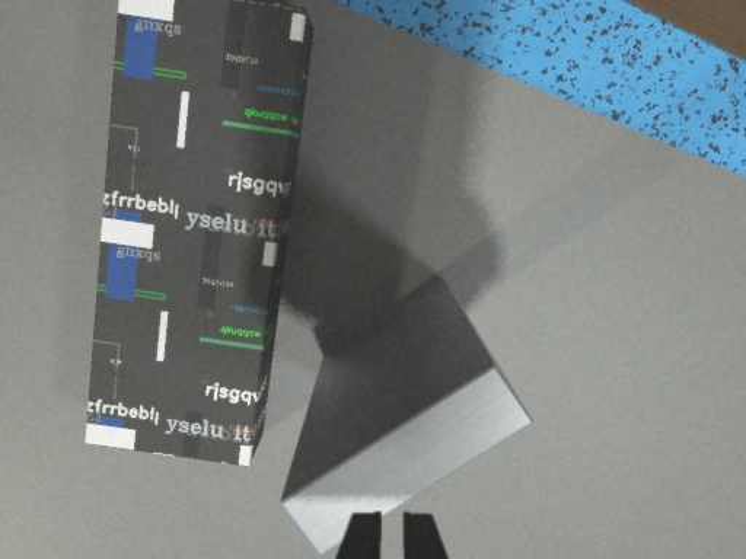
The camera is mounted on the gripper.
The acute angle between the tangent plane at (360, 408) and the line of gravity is 0°.
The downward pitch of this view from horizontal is 80°.
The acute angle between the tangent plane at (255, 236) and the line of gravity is 90°.
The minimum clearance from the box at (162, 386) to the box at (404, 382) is 29 millimetres.
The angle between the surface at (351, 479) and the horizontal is 0°.
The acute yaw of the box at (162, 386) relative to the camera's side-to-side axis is 82°.
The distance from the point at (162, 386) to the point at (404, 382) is 151 millimetres.
